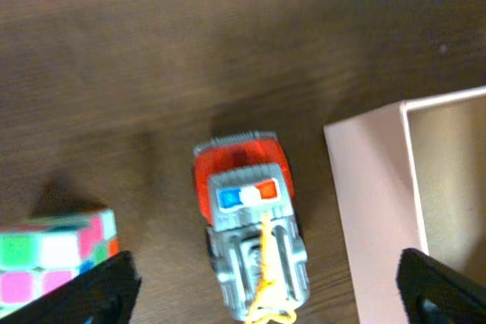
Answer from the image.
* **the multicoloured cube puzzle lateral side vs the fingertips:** left
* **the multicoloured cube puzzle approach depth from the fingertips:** 4.0 cm
